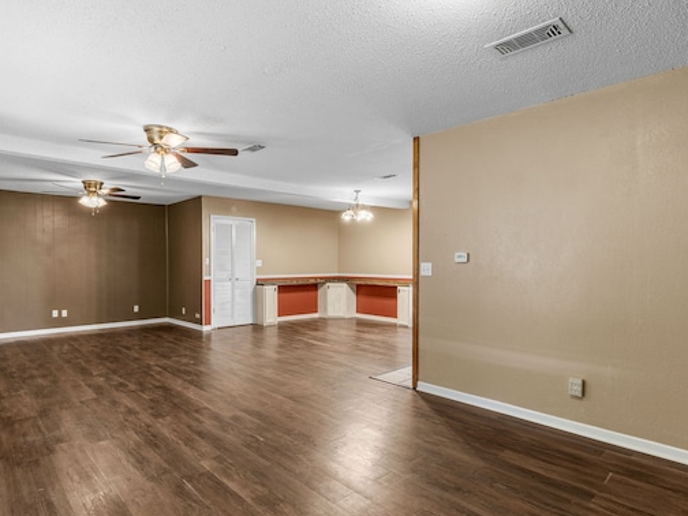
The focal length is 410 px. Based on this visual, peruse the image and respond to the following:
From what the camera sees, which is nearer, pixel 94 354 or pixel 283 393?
pixel 283 393

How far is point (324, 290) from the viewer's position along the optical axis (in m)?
9.46

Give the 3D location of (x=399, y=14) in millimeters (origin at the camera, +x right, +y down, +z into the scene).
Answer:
(293, -1279, 2192)

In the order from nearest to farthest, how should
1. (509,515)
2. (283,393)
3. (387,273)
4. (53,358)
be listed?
1. (509,515)
2. (283,393)
3. (53,358)
4. (387,273)

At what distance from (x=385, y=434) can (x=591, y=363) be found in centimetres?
163

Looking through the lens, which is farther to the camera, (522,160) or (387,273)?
(387,273)

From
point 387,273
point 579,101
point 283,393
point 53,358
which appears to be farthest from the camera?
point 387,273

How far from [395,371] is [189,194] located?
4.98 m

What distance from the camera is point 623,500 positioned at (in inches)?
86.8

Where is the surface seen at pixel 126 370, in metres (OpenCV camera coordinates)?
(-2.57, 1.34, 4.90)

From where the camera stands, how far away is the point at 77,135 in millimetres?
4265

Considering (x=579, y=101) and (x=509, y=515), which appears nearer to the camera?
(x=509, y=515)

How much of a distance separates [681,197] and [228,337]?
244 inches

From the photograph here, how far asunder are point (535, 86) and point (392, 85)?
3.44 ft

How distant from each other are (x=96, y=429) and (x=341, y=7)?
134 inches

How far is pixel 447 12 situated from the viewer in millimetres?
2170

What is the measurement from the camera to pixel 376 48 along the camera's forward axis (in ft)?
8.35

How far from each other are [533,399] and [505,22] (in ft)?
9.00

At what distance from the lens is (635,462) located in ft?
8.65

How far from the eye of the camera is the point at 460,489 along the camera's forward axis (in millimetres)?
2325

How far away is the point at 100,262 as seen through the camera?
790 cm

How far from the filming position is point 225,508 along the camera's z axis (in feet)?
7.07

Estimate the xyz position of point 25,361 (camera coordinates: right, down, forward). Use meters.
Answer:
(-4.11, 1.34, 5.37)
